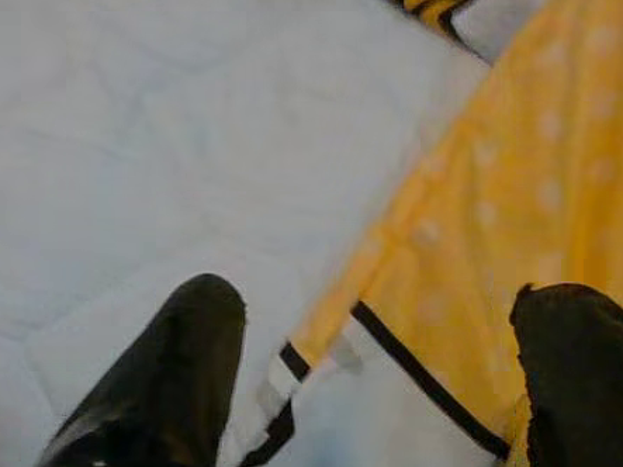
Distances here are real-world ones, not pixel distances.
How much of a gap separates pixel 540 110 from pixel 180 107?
0.157m

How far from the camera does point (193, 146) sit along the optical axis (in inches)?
10.10

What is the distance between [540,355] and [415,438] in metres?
0.119

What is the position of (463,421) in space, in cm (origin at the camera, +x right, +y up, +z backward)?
(5.2, -6.5, -19.2)

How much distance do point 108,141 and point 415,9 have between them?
163 millimetres

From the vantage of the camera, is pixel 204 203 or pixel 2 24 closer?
pixel 204 203

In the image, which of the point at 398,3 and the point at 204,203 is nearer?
the point at 204,203

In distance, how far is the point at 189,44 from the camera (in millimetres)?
289

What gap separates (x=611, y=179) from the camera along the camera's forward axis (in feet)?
0.663

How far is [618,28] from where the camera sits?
21.2cm

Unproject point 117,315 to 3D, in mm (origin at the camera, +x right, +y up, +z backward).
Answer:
(-75, -32, -223)

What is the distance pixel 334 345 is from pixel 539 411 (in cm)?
12.1

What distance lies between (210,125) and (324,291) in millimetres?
96

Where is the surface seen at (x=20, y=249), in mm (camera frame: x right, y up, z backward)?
(-118, -7, -236)

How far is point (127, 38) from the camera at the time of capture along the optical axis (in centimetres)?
29.2

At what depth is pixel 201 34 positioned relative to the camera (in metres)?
0.293

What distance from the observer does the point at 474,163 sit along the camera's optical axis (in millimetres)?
213

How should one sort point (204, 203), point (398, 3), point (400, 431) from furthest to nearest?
1. point (398, 3)
2. point (204, 203)
3. point (400, 431)

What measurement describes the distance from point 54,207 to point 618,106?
0.226 meters

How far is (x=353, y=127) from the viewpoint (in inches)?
10.21

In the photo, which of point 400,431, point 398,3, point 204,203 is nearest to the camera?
point 400,431

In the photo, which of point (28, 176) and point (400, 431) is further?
point (28, 176)

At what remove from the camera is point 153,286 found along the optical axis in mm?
227
